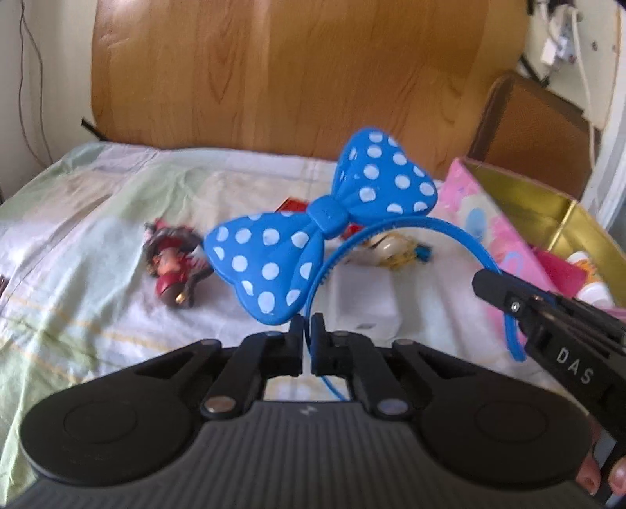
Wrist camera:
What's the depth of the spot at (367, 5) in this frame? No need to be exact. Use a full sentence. From where the picture was taken, the spot at (367, 5) is about 12 inches away.
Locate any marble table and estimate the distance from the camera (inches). No marble table in view, so I can't say.
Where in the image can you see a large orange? I don't see the large orange anywhere in the frame.
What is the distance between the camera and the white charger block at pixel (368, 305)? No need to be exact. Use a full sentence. The white charger block at pixel (368, 305) sits 8 inches from the camera.
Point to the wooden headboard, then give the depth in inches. (293, 78), 15 inches
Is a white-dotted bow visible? yes
